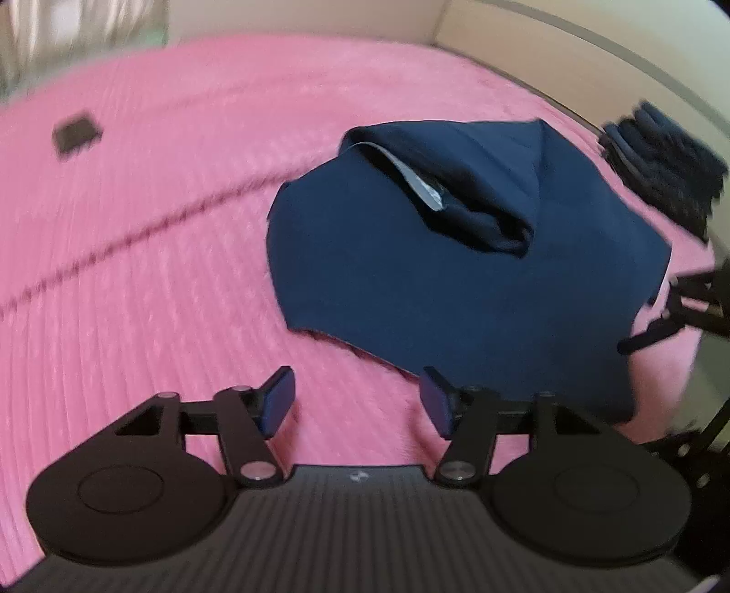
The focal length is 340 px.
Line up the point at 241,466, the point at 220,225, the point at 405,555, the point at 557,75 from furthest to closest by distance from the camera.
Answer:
the point at 557,75, the point at 220,225, the point at 241,466, the point at 405,555

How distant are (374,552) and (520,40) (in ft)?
4.834

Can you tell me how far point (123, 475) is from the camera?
1.85 inches

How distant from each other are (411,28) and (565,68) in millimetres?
736

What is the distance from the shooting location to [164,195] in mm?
198

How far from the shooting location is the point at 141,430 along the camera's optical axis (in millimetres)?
71

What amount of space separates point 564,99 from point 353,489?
1304 mm

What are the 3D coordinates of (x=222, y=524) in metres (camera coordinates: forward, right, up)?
(0.043, -0.023, -0.040)

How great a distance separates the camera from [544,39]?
33.32 inches

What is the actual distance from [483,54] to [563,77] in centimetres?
39.0

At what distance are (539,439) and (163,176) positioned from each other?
26.8 centimetres

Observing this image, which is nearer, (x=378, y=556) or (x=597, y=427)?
(x=378, y=556)

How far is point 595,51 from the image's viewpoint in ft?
2.326

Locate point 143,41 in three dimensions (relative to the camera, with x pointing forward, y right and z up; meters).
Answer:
(0.586, -0.596, 0.674)

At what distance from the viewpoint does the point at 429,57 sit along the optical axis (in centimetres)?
63.2

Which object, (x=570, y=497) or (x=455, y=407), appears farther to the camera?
(x=455, y=407)

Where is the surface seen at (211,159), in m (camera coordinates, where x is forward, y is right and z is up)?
(0.231, -0.117, 0.100)

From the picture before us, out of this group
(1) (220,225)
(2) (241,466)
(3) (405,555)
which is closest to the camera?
(3) (405,555)

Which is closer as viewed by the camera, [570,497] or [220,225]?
[570,497]

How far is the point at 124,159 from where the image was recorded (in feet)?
0.717

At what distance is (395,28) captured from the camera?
1167 millimetres

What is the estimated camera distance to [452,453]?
0.212 ft

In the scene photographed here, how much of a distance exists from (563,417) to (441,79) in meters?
0.562
